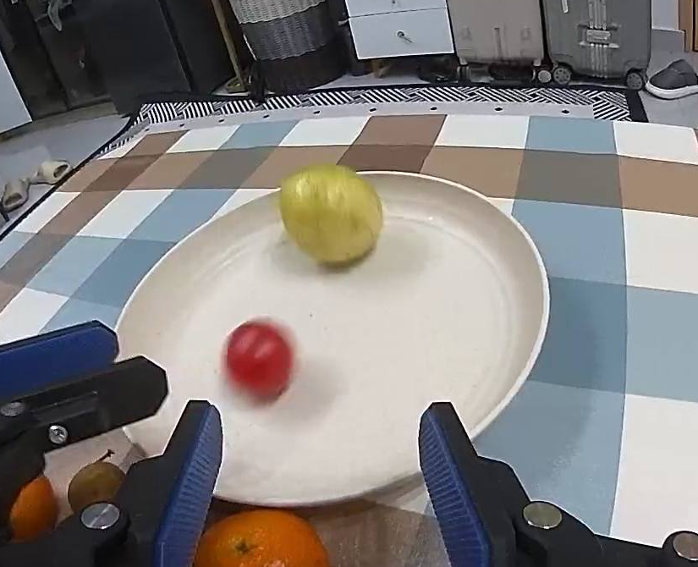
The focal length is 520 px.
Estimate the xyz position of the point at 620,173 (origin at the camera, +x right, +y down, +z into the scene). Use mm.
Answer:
(180, -72, 304)

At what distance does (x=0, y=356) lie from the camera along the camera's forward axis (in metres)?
0.115

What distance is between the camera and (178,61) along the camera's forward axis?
2.011 meters

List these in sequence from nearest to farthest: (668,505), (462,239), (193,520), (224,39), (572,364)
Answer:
(193,520)
(668,505)
(572,364)
(462,239)
(224,39)

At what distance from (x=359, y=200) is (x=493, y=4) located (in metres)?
1.618

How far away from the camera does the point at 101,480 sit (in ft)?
0.604

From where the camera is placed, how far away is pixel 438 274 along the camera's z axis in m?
0.259

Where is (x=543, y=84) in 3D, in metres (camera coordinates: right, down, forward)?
(0.673, -0.680, 1.601)

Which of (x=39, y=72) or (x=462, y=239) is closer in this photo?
(x=462, y=239)

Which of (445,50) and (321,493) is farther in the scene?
(445,50)

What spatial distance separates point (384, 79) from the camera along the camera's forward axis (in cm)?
190.7

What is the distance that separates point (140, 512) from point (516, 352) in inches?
6.38

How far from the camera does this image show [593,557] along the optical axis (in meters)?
0.064

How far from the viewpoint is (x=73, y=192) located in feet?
1.577

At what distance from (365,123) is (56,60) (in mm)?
2727

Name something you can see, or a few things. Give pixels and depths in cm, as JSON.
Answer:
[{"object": "red tomato", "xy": [260, 357], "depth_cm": 21.1}, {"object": "white plate", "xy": [465, 315], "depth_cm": 23.7}, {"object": "yellow-green round fruit", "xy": [332, 213], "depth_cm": 26.0}]

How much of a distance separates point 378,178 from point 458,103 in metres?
1.459

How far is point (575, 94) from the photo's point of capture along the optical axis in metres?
1.508
